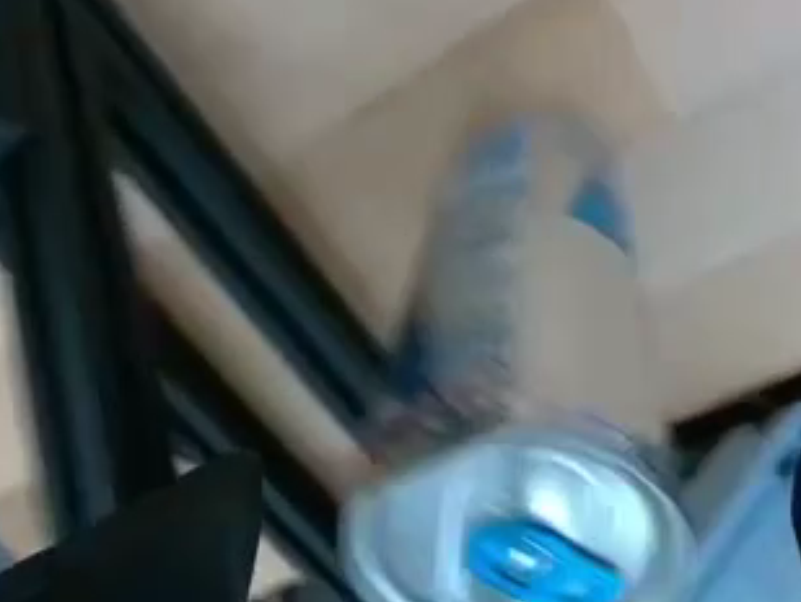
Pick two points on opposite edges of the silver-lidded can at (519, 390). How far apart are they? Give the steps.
Actual size ≈ 5.0 cm
Edge pixels: (400, 352), (660, 435)
Size in pixels = sqrt((660 - 400)^2 + (435 - 352)^2) = 273 px
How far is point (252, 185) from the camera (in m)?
0.248
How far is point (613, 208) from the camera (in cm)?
20.1
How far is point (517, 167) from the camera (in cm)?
20.0
